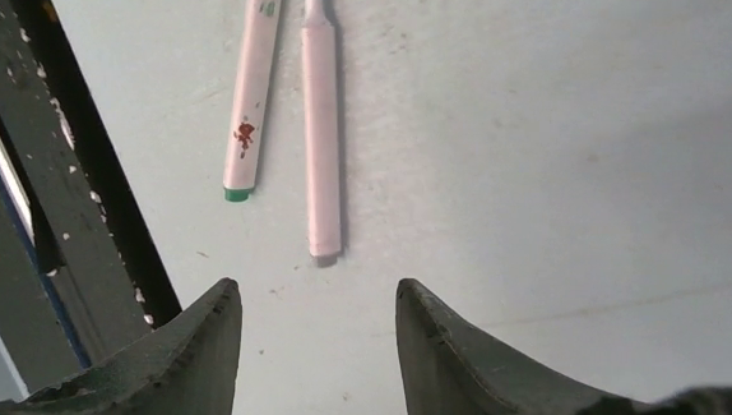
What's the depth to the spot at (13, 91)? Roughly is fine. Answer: 26 cm
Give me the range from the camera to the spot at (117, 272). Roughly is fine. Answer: 27 cm
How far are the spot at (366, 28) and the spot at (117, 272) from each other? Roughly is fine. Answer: 17 cm
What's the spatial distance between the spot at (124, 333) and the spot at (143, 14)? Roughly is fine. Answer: 16 cm
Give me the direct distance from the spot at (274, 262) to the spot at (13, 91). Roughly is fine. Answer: 16 cm
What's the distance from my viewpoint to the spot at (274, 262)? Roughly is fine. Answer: 24 cm
